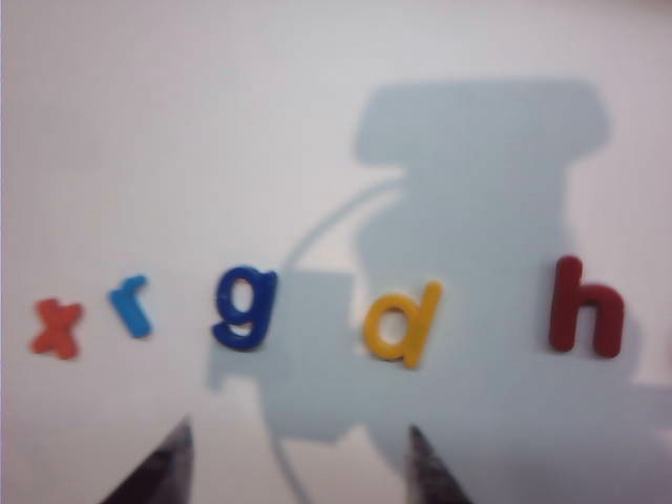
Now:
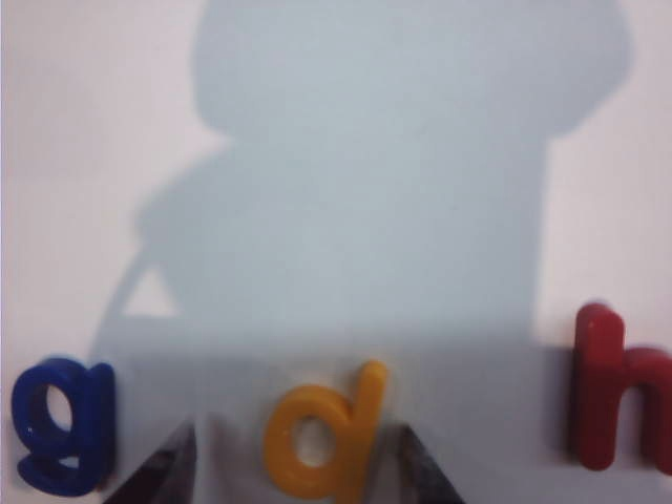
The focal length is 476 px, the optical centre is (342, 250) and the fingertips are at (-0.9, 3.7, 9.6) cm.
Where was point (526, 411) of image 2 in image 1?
[523, 317]
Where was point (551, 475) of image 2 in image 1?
[534, 358]
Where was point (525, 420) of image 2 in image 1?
[522, 323]
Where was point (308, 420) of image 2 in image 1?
[392, 312]
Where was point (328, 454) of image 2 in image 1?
[401, 335]
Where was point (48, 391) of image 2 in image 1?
[237, 285]
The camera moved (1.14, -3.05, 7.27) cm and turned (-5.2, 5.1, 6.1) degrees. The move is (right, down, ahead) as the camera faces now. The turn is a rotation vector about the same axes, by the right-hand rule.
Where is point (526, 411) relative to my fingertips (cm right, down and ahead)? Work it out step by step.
In image 1: (523, 317)
Lens distortion: small
With the camera's turn undone = (523, 317) rotated by (5.2, -5.1, -6.1) degrees = (479, 255)
Disparity in y = 255 - 411 = -156 px
Pixels from centre = 255 - 250 = 5 px
Depth = (focal length × move down - pixels from centre × move ahead) / disparity = (476 × (-3.05) - 5 × 7.27) / (-156) = (-1451.8 - 36.35) / (-156) = -1488.15 / (-156) = 9.5 cm
Right of the camera = (x - centre x) × depth / focal length = (526 - 342) × 9.5 / 476 = 3.7 cm
Down from the camera = (y - centre y) × depth / focal length = (411 - 250) × 9.5 / 476 = 3.2 cm
From the fingertips = (right, down, depth) - fingertips = (3.7, 3.2, 9.5) - (-0.9, 3.7, 9.6) = (4.6, -0.5, -0.1) cm
Is that point where the fingertips would close? maybe
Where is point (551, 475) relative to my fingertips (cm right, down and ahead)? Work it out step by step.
In image 1: (534, 358)
Lens distortion: small
With the camera's turn undone = (534, 358) rotated by (5.2, -5.1, -6.1) degrees = (492, 293)
Disparity in y = 293 - 475 = -182 px
Pixels from centre = 293 - 250 = 43 px
Depth = (focal length × move down - pixels from centre × move ahead) / disparity = (476 × (-3.05) - 43 × 7.27) / (-182) = (-1451.8 - 312.61) / (-182) = -1764.41 / (-182) = 9.7 cm
Right of the camera = (x - centre x) × depth / focal length = (551 - 342) × 9.7 / 476 = 4.3 cm
Down from the camera = (y - centre y) × depth / focal length = (475 - 250) × 9.7 / 476 = 4.6 cm
From the fingertips = (right, down, depth) - fingertips = (4.3, 4.6, 9.7) - (-0.9, 3.7, 9.6) = (5.2, 0.9, 0.1) cm
Is that point where the fingertips would close? no
